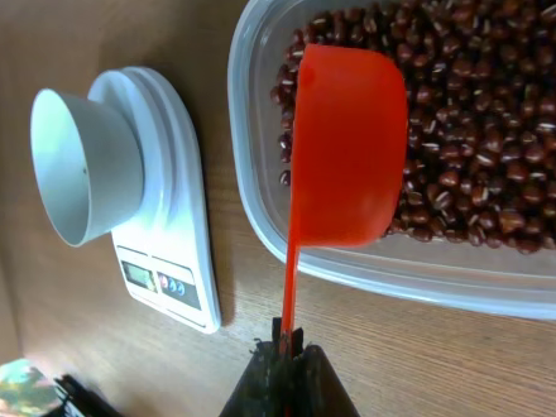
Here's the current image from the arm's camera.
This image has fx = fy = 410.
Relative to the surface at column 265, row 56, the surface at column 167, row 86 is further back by 15 centimetres.
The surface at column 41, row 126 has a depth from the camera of 35 centimetres.
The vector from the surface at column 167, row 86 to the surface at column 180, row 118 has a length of 3 centimetres.
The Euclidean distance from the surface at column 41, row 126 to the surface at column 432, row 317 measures 33 centimetres.
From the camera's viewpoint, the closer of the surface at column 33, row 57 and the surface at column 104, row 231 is the surface at column 104, row 231.
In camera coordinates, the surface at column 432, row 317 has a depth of 21 centimetres.
